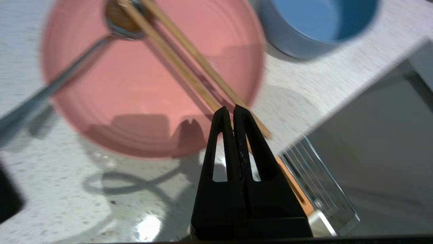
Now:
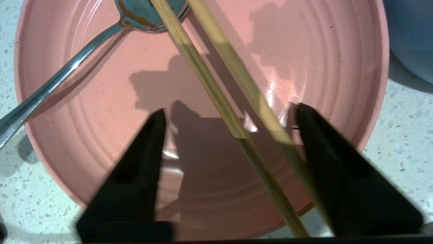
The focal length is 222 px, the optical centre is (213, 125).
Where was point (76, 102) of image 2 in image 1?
[80, 88]
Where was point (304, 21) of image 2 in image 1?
[223, 27]
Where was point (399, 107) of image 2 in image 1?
[281, 71]
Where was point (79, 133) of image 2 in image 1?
[86, 107]
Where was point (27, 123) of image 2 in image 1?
[51, 99]
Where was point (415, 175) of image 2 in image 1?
[296, 106]
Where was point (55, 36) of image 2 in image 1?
[61, 43]
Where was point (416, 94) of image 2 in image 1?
[288, 64]
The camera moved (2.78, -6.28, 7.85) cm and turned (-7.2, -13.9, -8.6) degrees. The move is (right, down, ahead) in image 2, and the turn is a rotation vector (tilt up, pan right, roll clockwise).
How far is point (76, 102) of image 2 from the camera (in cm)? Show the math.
In image 1: (80, 88)
Lens distortion: small
With the camera's turn undone = (80, 88) rotated by (7.2, 13.9, 8.6) degrees = (150, 49)
Shift in x = 150 − 76 = 74 px
Pixels from centre = 150 − 213 = -63 px
Depth = (focal length × move right − pixels from centre × move ahead) / shift = (222 × 2.78 − (-63) × 7.85) / 74 = (617.16 − (-494.55)) / 74 = 1111.71 / 74 = 15.0 cm
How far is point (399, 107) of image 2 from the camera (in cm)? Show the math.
In image 1: (281, 71)
Lens distortion: small
With the camera's turn undone = (281, 71) rotated by (7.2, 13.9, 8.6) degrees = (362, 49)
Shift in y = 49 − 107 = -58 px
Pixels from centre = 49 − 125 = -76 px
Depth = (focal length × move down − pixels from centre × move ahead) / shift = (222 × (-6.28) − (-76) × 7.85) / (-58) = (-1394.16 − (-596.6)) / (-58) = -797.56 / (-58) = 13.8 cm
